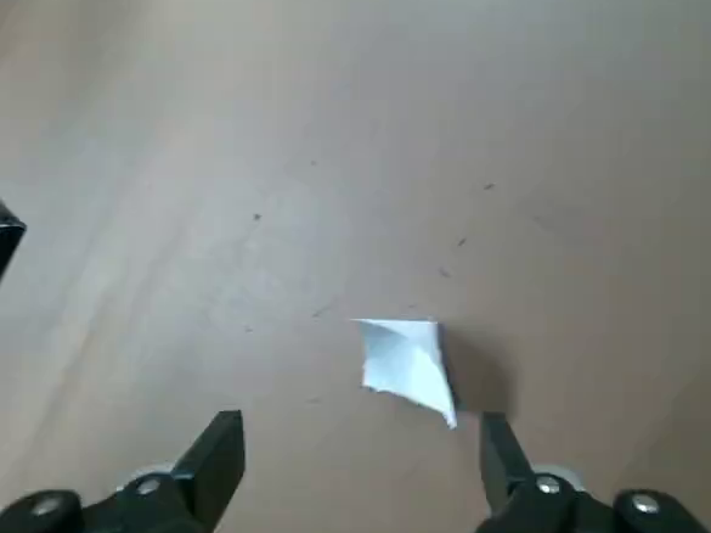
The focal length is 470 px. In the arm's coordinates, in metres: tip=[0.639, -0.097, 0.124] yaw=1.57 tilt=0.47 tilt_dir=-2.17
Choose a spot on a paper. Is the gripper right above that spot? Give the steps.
Paper: pixel (404, 358)
Going straight down, the gripper lands at: (444, 387)
Error right in the image ≈ -0.029 m
Error up in the image ≈ 0.013 m
Image right, in the arm's axes = (cos(yaw), sin(yaw)) = (cos(1.57), sin(1.57)) = (0.001, 1.000)
Image up, in the arm's axes = (-sin(yaw), cos(yaw)) = (-1.000, 0.001)
Move = error right · image right + error up · image up = -0.029 · (0.001, 1.000) + 0.013 · (-1.000, 0.001) = (-0.013, -0.029) m
New position = tip + move = (0.639, -0.097) + (-0.013, -0.029) = (0.626, -0.126) m
Length of the move = √((-0.013)² + (-0.029)²) = 0.032 m
Lined up (within 0.02 m)? 0.032 ≥ 0.02, so no
